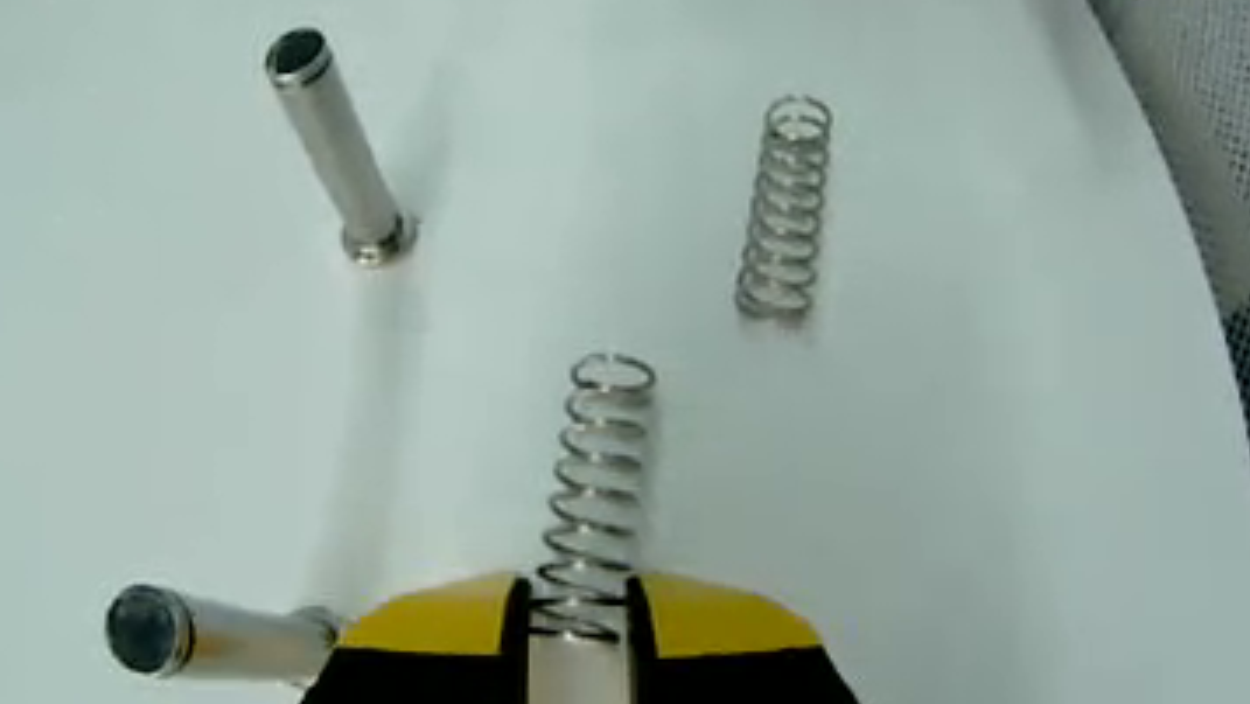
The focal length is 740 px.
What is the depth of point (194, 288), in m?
0.158
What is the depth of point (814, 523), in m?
0.124
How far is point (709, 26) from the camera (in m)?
0.191
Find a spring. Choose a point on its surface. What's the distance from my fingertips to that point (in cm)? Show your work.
Where the fingertips would meet: at (580, 604), depth ≈ 11.6 cm
Spring: at (593, 527), depth ≈ 12.6 cm
Ahead = object depth − fingertip depth = 12.6 − 11.6 = 1.0 cm
Right of the fingertips ≈ 0.3 cm
Down from the fingertips ≈ -1.1 cm
Straight-line distance = √(ahead² + right² + down²) = √(1.0² + 0.3² + (-1.1)²) = 1.5 cm
